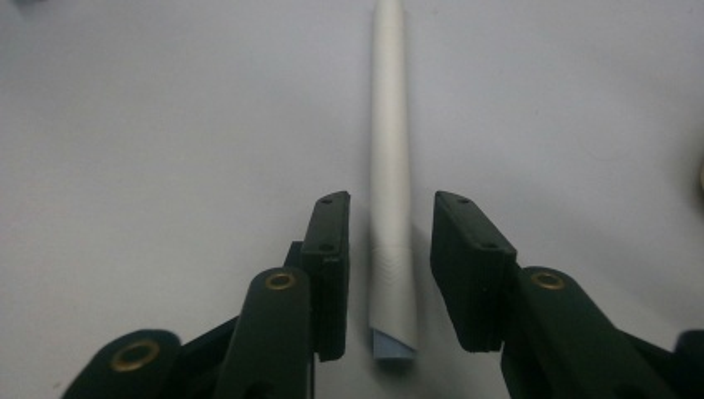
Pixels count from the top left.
Q1. Compared with the surface at column 57, row 117, is the surface at column 136, row 233 farther from the camera? Write 1 for yes and 0 for no.
A1. 0

Q2. I'm trying to figure out if the surface at column 261, row 167 or the surface at column 581, row 29 is closer to the camera. Which?
A2. surface at column 261, row 167

Q3. What is the depth value of the surface at column 462, row 47 in centimeters? Number only.
A3. 15.3

Q4. How far off is the surface at column 623, row 118 from whoever took this picture in centimeters? Number only.
A4. 13.4

Q5. camera to the surface at column 626, row 102 distance pls
(Unit: centimeters) Number only.
A5. 13.8

Q6. Not the pixel distance, the real one: how far is the surface at column 626, row 102 from the surface at column 462, row 47 in centimeters? Number only.
A6. 6.7

